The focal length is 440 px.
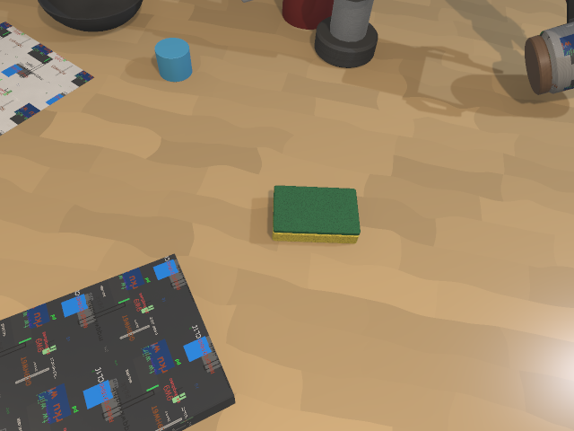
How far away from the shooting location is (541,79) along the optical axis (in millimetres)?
605

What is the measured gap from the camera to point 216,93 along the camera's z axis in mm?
644

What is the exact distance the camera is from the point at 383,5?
0.804 metres

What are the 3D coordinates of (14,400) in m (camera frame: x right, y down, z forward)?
(-0.227, 0.154, 0.369)

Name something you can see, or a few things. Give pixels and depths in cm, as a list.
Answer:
- cylinder (173, 59): 62.1 cm
- jar (573, 51): 57.9 cm
- sponge (315, 215): 50.4 cm

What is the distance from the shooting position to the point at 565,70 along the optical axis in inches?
23.19

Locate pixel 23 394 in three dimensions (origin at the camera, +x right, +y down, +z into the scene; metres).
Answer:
(-0.221, 0.150, 0.372)

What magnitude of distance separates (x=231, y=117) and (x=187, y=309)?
30.0 cm

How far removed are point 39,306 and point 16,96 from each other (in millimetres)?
350

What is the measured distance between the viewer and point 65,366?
1.269ft

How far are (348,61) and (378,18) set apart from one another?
0.533 feet

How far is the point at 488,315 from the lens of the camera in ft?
1.558

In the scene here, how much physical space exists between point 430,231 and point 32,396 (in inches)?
17.21

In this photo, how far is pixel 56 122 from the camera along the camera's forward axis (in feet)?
1.941

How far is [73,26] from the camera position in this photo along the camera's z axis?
2.178 ft
